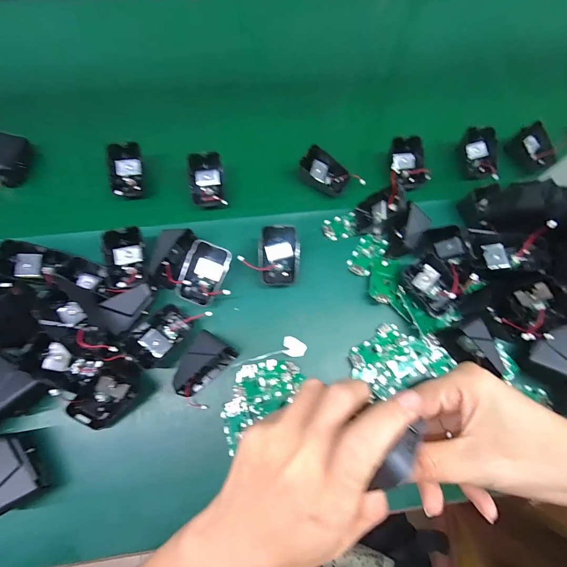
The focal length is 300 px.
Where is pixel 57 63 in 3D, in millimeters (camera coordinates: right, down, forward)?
(-517, -502, 688)

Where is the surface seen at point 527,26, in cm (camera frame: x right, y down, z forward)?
(44.2, -46.6, 54.6)

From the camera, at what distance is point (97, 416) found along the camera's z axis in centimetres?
31.2

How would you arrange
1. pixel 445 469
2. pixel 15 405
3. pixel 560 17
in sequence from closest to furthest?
pixel 445 469
pixel 15 405
pixel 560 17

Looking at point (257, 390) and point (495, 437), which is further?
point (257, 390)

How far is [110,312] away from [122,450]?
0.147 meters

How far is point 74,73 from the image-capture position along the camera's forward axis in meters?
0.717

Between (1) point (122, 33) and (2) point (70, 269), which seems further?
(1) point (122, 33)

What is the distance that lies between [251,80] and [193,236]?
2.507 ft

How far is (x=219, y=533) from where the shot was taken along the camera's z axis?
168mm

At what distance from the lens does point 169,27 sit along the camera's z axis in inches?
29.90

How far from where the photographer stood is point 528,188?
0.339 m

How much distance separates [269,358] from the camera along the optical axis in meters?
0.335

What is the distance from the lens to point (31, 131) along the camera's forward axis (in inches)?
28.21

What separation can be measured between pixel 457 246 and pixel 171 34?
876 millimetres

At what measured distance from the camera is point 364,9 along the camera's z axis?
719mm

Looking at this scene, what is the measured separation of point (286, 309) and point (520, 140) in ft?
1.363

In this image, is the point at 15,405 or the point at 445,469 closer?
the point at 445,469

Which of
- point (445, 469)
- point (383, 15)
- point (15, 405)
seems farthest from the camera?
point (383, 15)

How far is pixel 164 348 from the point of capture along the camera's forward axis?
32.7 cm

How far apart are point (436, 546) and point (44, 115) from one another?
3.675 ft

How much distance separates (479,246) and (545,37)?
0.498 m

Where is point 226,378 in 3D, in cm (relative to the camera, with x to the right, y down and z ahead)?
(-6.2, 10.4, 33.1)
